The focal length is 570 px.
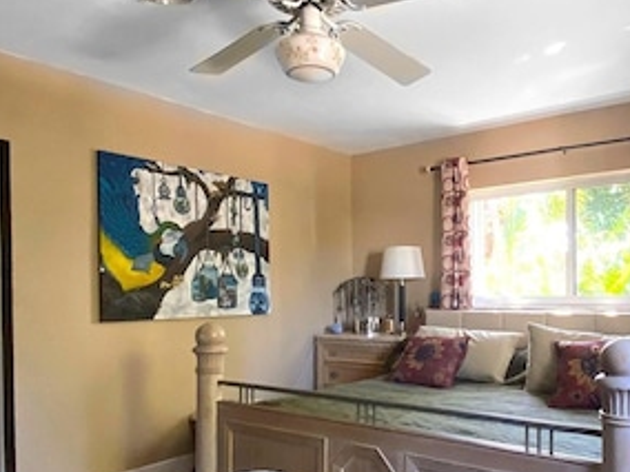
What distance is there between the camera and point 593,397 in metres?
2.58

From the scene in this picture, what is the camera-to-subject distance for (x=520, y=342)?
3546mm

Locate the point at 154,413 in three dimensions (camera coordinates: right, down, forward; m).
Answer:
(-1.01, 1.18, 3.80)

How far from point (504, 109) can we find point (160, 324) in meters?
2.78

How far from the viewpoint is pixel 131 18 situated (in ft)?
9.30

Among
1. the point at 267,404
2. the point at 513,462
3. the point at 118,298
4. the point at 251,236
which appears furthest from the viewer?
the point at 251,236

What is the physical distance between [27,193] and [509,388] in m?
2.95

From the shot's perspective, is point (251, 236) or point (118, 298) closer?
point (118, 298)

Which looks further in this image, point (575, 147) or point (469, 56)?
point (575, 147)

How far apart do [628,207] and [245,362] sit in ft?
9.76

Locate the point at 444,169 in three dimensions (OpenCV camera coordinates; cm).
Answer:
(106, -50, 443)

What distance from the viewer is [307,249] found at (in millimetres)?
4910

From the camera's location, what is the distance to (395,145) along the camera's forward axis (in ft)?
16.2

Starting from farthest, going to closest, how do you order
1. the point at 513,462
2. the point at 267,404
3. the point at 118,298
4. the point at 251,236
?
the point at 251,236 → the point at 118,298 → the point at 267,404 → the point at 513,462

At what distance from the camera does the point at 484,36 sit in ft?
9.39

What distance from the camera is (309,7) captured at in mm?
2036

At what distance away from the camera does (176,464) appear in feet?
12.7

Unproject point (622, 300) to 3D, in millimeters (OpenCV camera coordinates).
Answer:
(2102, 442, 3584)

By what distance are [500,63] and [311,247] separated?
2.33 meters

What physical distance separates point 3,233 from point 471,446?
2.73 meters

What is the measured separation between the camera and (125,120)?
12.5 ft

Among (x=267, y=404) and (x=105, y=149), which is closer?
(x=267, y=404)

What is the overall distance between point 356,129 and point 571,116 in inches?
63.3
